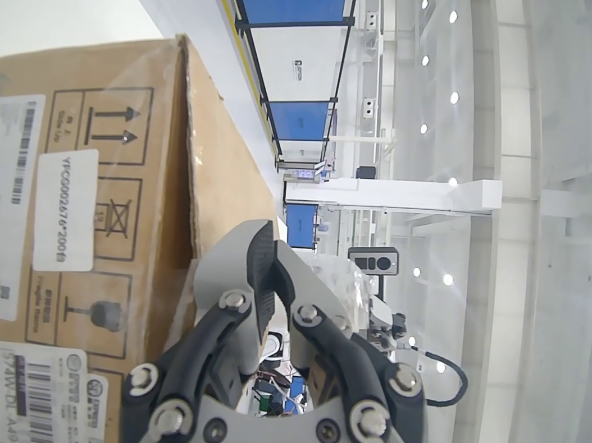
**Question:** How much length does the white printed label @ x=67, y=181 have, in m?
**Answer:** 0.05

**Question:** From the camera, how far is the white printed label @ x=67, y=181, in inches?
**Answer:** 4

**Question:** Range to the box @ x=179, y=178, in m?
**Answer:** 0.11

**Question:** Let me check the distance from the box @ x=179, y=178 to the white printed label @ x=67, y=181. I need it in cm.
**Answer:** 5

